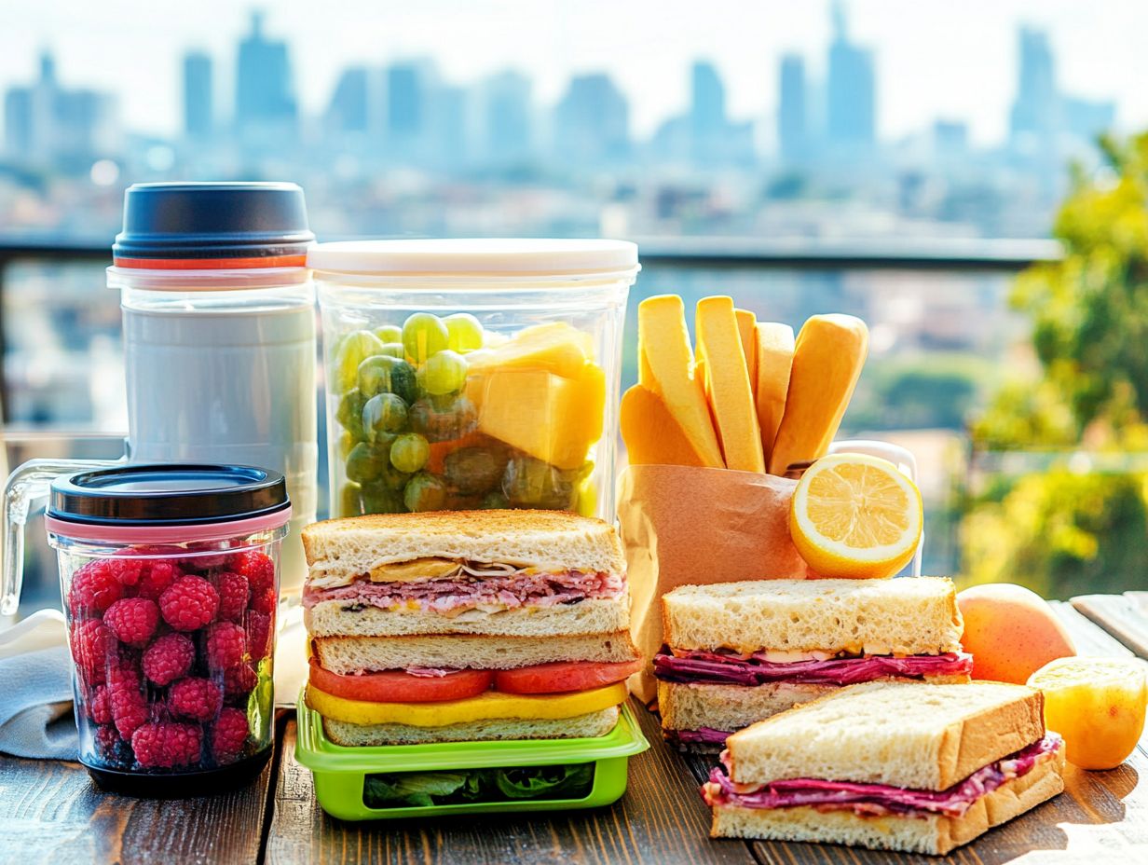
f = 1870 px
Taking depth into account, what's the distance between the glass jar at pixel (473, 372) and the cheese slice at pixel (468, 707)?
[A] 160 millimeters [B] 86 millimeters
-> A
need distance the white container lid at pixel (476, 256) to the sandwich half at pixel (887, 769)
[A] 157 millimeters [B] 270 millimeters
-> B
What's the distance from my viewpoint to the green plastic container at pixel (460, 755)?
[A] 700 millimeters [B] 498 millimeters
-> A
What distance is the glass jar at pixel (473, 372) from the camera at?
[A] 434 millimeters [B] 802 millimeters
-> B
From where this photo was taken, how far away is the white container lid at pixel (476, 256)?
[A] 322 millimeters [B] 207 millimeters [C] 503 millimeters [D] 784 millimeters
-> D
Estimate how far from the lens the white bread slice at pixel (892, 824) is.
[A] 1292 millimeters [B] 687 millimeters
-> B
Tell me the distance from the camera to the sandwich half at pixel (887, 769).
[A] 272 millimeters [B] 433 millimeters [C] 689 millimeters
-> C
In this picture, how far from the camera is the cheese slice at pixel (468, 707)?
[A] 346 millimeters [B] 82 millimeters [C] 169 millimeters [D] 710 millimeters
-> D
